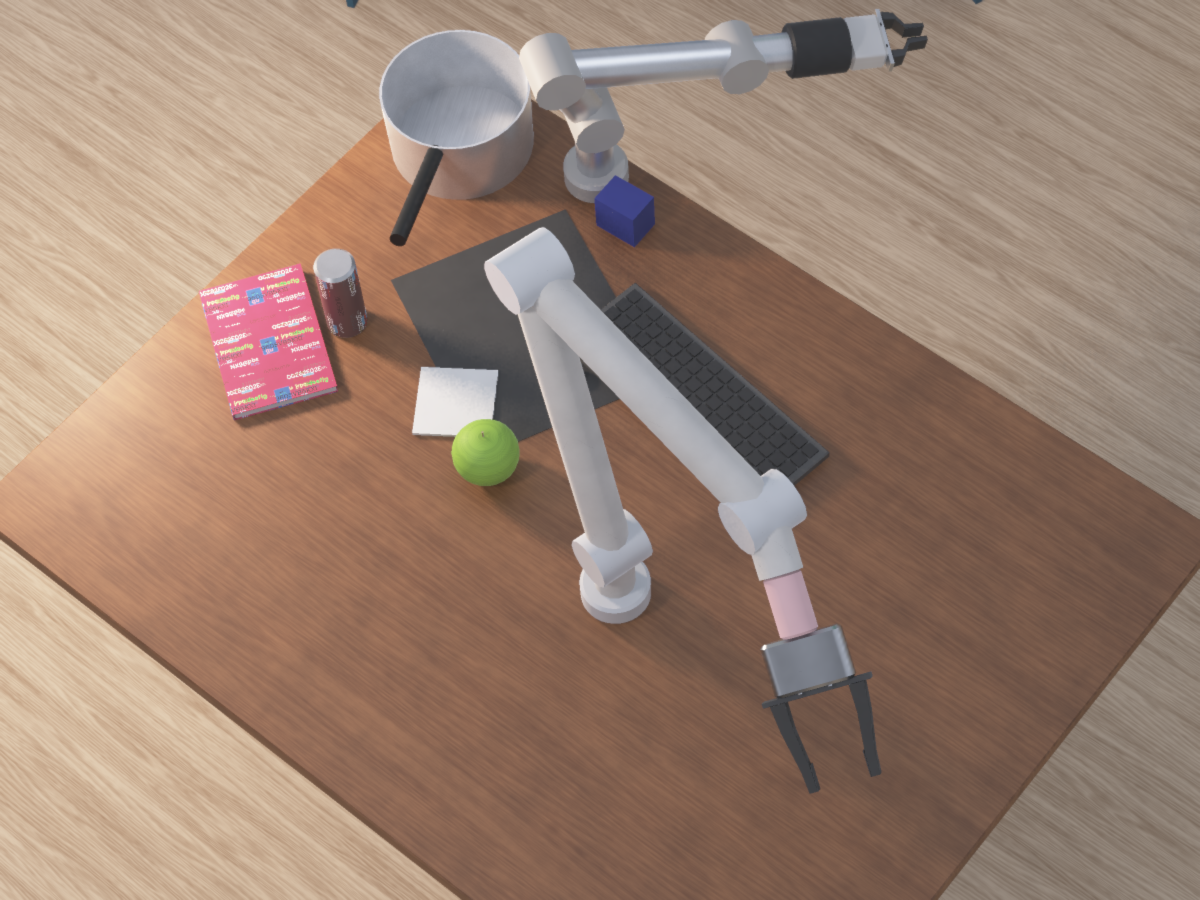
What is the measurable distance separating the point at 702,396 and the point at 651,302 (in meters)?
0.160

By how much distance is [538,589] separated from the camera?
320.1cm

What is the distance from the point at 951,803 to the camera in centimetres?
303.3

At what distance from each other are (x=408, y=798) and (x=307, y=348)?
64.3 centimetres

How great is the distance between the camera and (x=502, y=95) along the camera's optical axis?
3592 millimetres

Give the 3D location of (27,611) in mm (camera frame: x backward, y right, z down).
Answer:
(-4193, -917, 259)

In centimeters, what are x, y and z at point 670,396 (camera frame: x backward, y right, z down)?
(-278.1, 7.5, -5.7)

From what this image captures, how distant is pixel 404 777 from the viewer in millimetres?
3081

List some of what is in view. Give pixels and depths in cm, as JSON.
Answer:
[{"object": "can", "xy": [340, 292], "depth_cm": 331.0}, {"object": "tile", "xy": [453, 399], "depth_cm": 334.1}]

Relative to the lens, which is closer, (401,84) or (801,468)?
(801,468)

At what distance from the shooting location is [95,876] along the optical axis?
3.955 metres

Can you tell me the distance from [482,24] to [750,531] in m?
2.195

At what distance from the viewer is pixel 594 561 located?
3054 mm

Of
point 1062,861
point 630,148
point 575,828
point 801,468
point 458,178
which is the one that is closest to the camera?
point 575,828

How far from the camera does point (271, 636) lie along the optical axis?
3185 millimetres

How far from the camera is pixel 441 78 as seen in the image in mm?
3584

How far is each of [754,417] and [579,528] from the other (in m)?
0.264

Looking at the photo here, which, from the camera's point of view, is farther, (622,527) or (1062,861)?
(1062,861)
